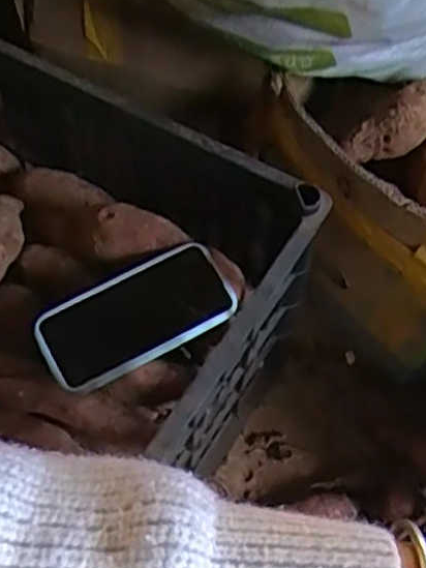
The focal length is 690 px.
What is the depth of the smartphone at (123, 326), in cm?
61.5
